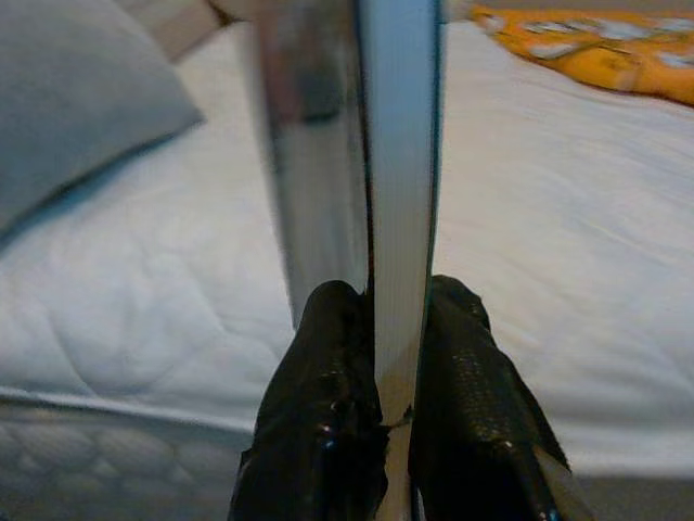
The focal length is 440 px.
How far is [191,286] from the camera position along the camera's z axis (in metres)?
0.41

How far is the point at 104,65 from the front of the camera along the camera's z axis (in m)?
0.50

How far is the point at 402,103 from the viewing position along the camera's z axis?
60 mm

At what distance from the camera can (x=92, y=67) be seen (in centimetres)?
48.1

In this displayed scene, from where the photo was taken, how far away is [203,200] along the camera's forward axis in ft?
1.64

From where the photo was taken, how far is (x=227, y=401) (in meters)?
0.38

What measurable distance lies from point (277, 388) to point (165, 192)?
500 mm

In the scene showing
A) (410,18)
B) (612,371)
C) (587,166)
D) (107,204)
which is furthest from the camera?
(587,166)

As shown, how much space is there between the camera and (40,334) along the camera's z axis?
1.251ft

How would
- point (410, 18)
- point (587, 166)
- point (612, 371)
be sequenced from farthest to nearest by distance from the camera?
point (587, 166) → point (612, 371) → point (410, 18)

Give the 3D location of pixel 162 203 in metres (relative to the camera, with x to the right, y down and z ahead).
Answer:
(-0.209, -0.062, 0.492)

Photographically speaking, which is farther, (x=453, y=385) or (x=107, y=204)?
(x=107, y=204)

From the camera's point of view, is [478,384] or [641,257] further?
[641,257]

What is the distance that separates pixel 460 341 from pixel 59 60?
1.772 feet

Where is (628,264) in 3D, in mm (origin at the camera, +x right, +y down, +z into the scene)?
(287, 6, 444)

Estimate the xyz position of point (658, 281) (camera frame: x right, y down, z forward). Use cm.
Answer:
(30.6, 2.3, 42.8)

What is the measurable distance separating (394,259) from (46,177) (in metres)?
0.48

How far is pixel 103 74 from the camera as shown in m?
0.49

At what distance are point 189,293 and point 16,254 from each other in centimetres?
18.2

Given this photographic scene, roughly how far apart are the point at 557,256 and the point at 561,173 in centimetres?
18.9

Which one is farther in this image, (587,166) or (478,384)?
(587,166)

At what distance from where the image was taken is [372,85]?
0.06 m

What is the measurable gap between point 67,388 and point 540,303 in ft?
1.42
